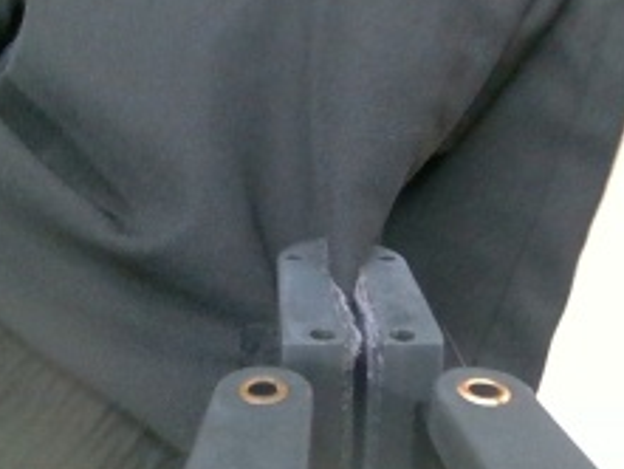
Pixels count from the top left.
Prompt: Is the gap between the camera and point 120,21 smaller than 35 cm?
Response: yes

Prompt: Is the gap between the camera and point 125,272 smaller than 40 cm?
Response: yes

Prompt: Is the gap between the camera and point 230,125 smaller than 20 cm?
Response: yes

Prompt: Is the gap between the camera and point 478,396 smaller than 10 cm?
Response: yes

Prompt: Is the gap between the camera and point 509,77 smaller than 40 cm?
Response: yes

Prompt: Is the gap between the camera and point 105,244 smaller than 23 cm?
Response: yes

